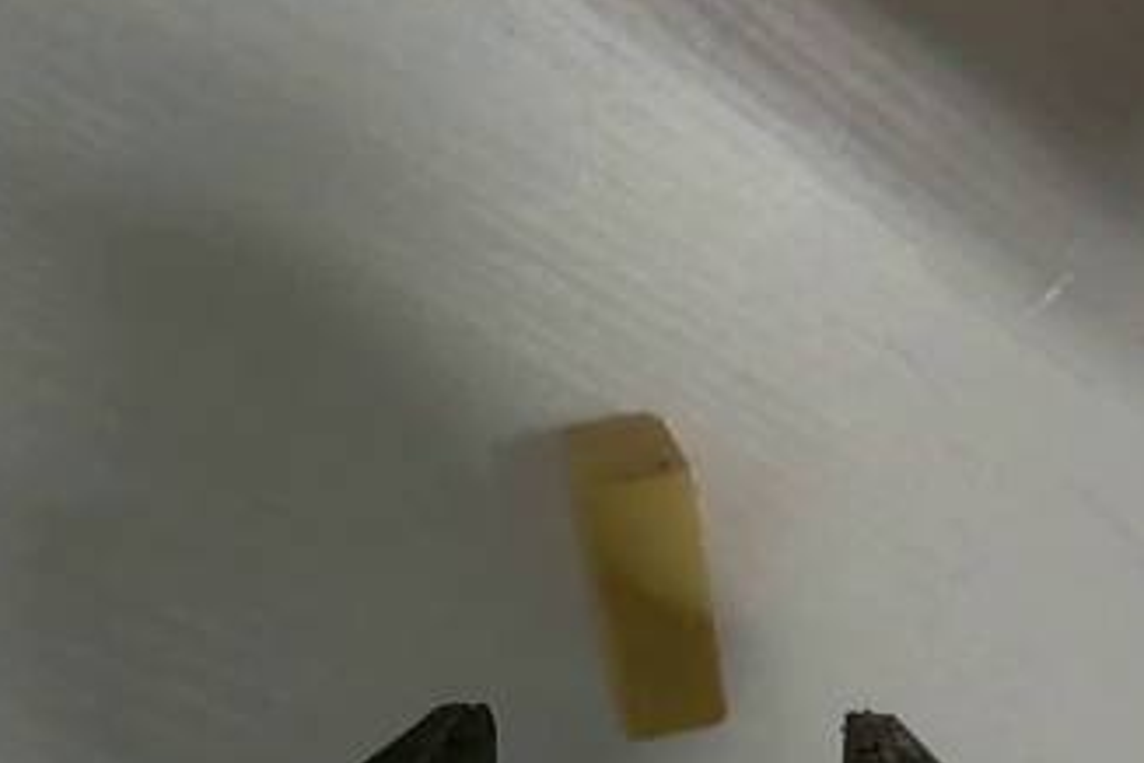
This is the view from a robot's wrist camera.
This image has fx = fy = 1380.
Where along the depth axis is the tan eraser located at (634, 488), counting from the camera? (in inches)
5.7

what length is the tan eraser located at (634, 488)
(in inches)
1.5

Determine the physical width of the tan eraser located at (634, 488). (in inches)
0.5

